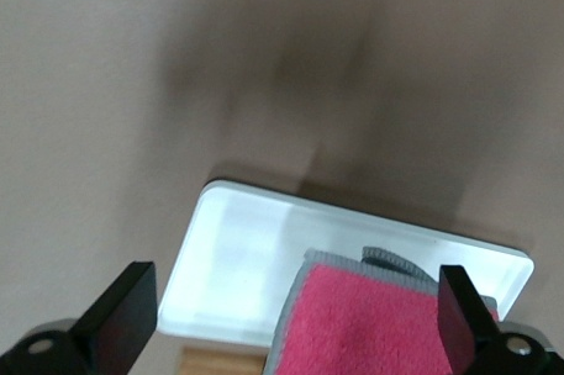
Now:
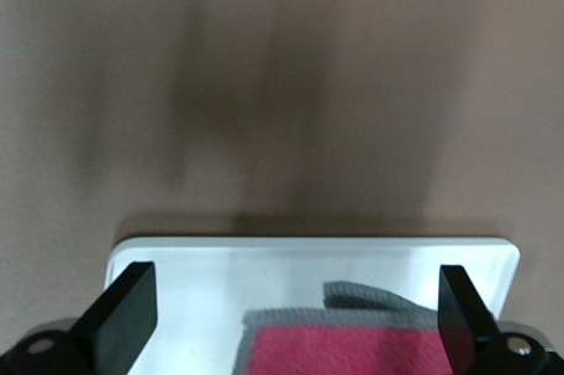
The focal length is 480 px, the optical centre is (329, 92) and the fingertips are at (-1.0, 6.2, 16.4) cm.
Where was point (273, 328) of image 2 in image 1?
[324, 266]
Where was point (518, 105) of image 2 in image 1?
[561, 140]
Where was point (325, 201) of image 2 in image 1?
[376, 185]
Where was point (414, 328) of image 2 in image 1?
[430, 294]
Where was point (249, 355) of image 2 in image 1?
[303, 281]
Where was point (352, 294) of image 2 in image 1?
[385, 259]
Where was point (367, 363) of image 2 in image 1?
[388, 310]
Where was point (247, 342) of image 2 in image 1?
[303, 271]
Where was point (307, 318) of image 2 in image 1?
[350, 267]
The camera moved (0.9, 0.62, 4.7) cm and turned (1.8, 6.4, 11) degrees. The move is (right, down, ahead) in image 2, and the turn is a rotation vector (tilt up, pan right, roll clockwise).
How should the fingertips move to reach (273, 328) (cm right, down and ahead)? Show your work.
Match in image 1: (324, 266)
Lens distortion: small
Without the rotation = (324, 266) rotated by (-1.8, -6.4, -11) degrees = (305, 287)
Shift in y = 287 - 328 = -41 px
Pixels from centre = 287 - 92 = 195 px
Depth = (focal length · move down - pixels from centre · move ahead) / shift = (480 · 0.62 - 195 · 4.7) / (-41) = (297.6 - 916.5) / (-41) = -618.9 / (-41) = 15.1 cm
Right of the camera = (x - centre x) · depth / focal length = (273 - 329) · 15.1 / 480 = -1.8 cm
Down from the camera = (y - centre y) · depth / focal length = (328 - 92) · 15.1 / 480 = 7.4 cm
Offset = (right, down, depth) - fingertips = (-1.8, 7.4, 15.1) - (-1.0, 6.2, 16.4) = (-0.8, 1.2, -1.3) cm
If I closed now, would that point be between the fingertips? maybe
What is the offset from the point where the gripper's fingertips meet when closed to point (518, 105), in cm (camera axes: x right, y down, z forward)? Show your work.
Match in image 1: (561, 140)
Lens distortion: small, but there's too little parallax to triangulate reliably
Depth by eye ≈ 28.4 cm
Right of the camera = (x - centre x) · depth / focal length = (518 - 329) · 28.4 / 480 = 11.2 cm
Down from the camera = (y - centre y) · depth / focal length = (105 - 92) · 28.4 / 480 = 0.8 cm
Offset = (right, down, depth) - fingertips = (11.2, 0.8, 28.4) - (-1.0, 6.2, 16.4) = (12.2, -5.4, 12.0) cm
If I closed now, would that point be between the fingertips? no
